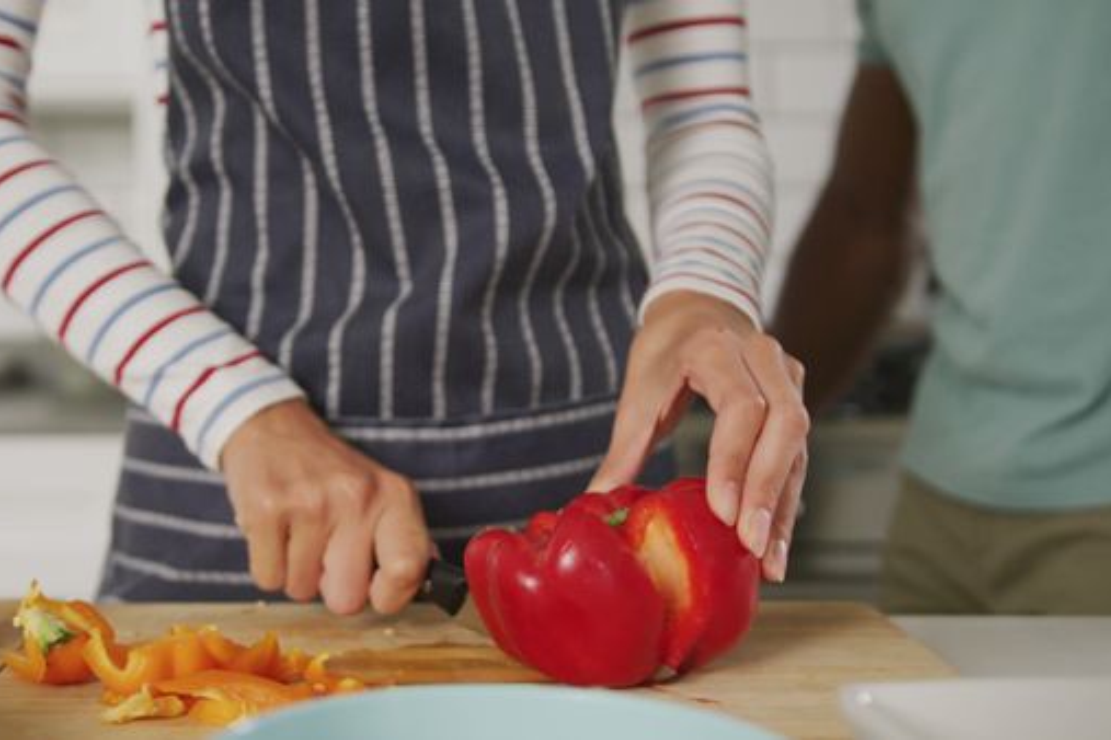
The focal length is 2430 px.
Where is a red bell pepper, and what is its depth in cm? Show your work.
Pixel: (616, 585)
Edges: (474, 596), (759, 576)
Apparent span = sqrt((759 - 474)^2 + (596 - 576)^2) = 286 px
Physical span: about 10.0 cm
Distance from the camera = focal length * physical span / apparent span = 2430 * 10.0 / 286 = 85.0 cm
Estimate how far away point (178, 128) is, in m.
1.007
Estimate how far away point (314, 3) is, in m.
0.977
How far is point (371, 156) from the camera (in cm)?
98.4
